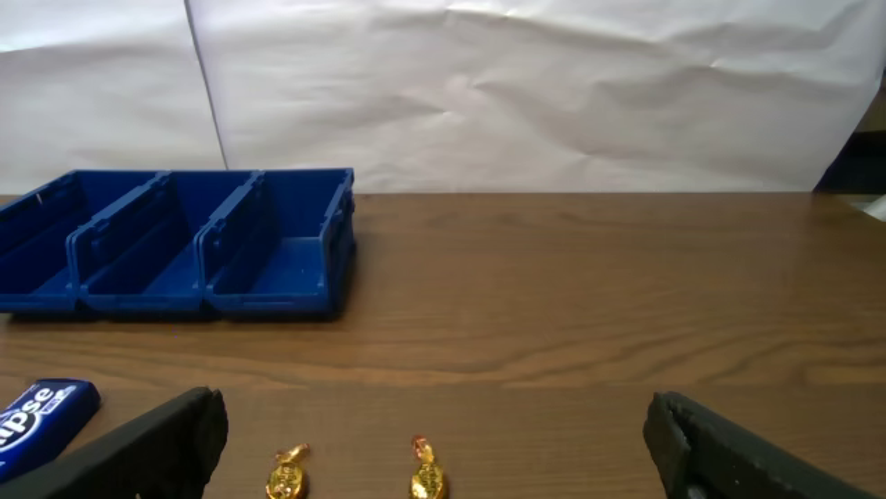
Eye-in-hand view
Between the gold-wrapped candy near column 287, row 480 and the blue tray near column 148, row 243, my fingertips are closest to the gold-wrapped candy.
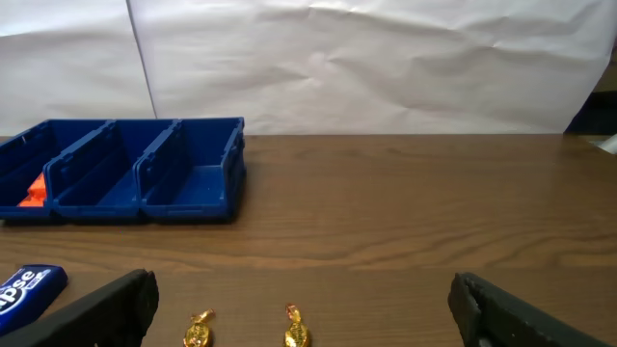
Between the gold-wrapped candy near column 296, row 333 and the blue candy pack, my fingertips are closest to the gold-wrapped candy.
